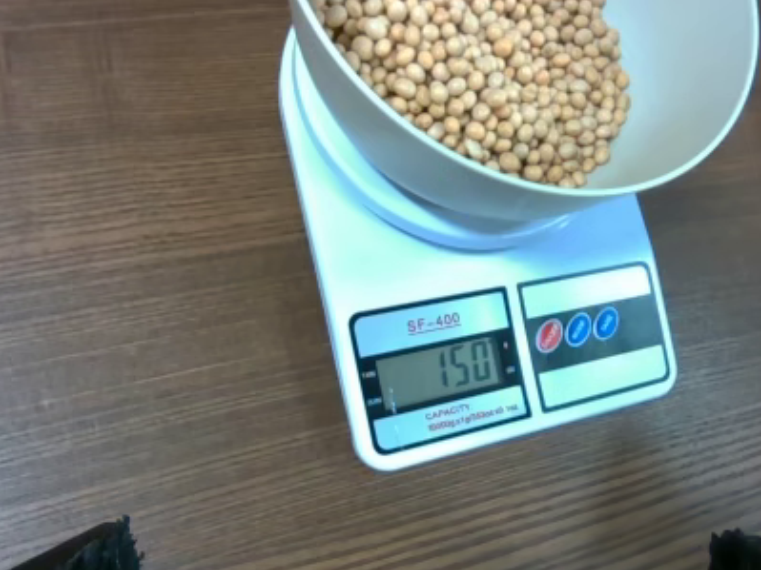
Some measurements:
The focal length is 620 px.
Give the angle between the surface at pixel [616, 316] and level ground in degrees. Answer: 8
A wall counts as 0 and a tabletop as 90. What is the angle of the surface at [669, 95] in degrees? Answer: 11
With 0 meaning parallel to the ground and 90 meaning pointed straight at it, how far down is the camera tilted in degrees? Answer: 70
